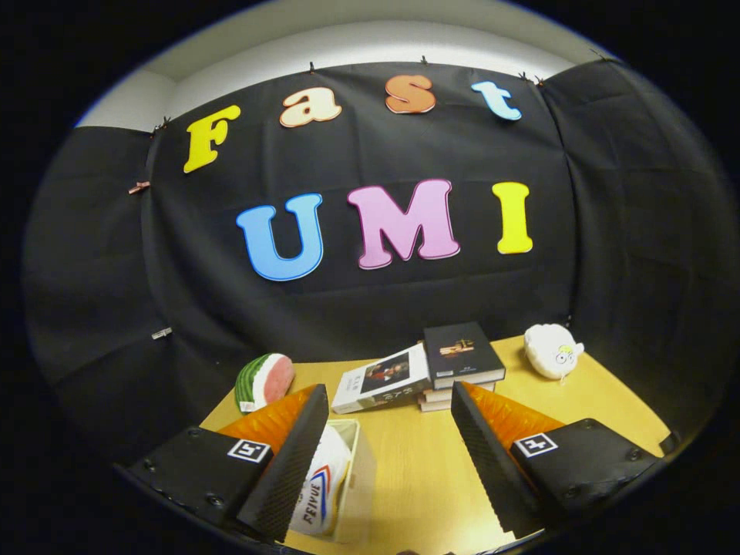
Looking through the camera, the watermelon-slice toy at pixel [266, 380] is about 610 millimeters away.
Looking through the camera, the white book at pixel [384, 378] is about 590 millimeters away.
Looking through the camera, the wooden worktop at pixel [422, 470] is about 339 millimeters away.
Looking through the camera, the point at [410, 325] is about 958 millimeters away.
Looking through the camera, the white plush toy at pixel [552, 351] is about 502 millimeters away.
